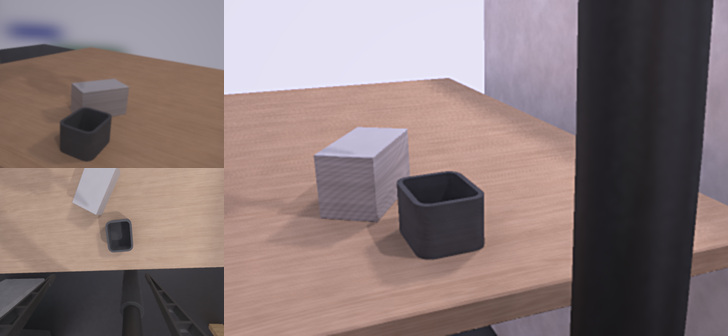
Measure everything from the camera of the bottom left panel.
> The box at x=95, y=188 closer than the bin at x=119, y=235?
Yes
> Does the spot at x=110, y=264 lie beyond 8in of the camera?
Yes
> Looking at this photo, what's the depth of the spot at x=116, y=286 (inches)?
It's about 56.4in away.
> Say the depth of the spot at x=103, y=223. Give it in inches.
Its depth is about 16.0in.
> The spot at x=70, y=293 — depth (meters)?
Close to 1.544m.
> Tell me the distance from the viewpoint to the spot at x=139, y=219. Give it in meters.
0.389m, roughly.
